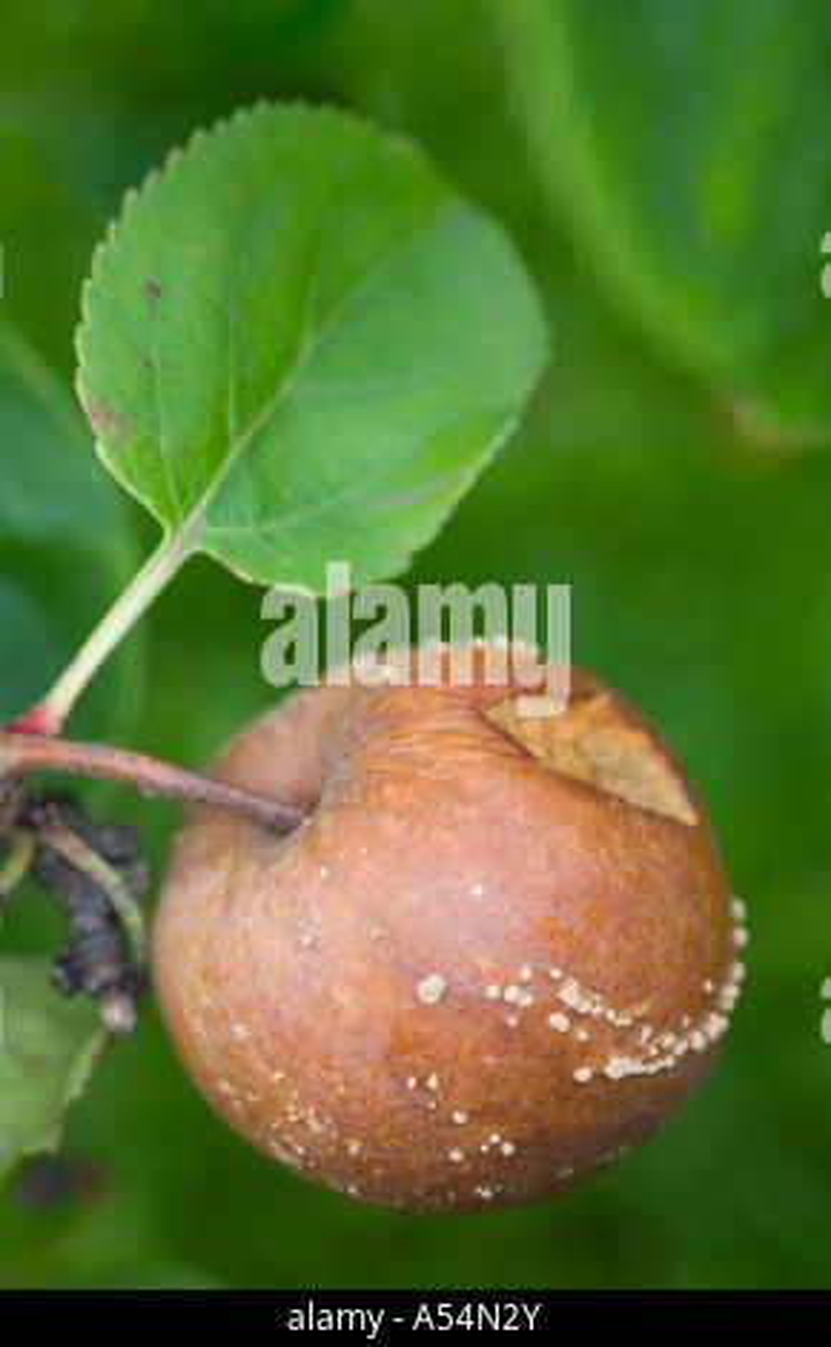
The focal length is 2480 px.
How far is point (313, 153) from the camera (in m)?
0.280
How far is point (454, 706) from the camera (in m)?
0.256
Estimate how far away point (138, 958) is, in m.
0.269
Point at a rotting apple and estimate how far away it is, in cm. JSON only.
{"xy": [451, 941], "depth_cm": 24.1}
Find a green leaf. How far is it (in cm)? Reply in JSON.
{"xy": [302, 345], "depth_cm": 27.7}
